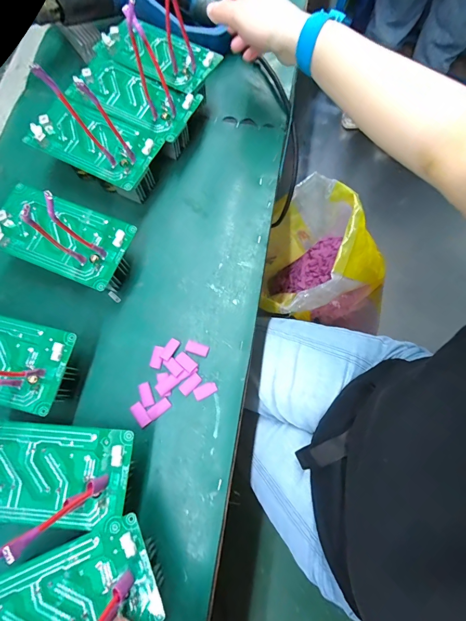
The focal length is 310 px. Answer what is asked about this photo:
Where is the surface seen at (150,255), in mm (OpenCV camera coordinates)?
(-103, -68, 391)

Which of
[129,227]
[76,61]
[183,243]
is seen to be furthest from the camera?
[76,61]

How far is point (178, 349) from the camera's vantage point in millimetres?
353

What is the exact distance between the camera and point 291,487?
1.544ft

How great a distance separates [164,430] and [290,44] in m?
0.431

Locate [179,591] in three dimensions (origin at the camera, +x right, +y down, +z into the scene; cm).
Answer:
(-4.9, 26.0, 29.1)

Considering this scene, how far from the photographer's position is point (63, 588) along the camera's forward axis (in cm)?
25.3

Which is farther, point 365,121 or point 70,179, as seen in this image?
point 70,179

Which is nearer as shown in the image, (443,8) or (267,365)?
(267,365)

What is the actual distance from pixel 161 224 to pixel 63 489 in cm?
29.7

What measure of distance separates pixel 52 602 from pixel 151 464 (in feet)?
0.395

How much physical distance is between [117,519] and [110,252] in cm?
25.0

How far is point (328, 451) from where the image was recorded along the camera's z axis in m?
0.392

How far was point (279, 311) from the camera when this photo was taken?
60.2 centimetres

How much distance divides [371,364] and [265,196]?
11.93 inches

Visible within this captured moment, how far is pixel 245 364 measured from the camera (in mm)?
348

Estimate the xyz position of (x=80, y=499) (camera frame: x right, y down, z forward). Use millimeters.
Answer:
(-116, 144, 239)

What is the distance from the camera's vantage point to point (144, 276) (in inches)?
15.11

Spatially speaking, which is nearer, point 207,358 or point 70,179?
point 207,358

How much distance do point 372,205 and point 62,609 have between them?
159.9 cm

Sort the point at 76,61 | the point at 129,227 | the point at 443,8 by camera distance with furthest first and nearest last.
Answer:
the point at 443,8 → the point at 76,61 → the point at 129,227

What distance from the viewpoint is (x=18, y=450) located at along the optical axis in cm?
28.6

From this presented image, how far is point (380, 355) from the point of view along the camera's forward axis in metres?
0.505
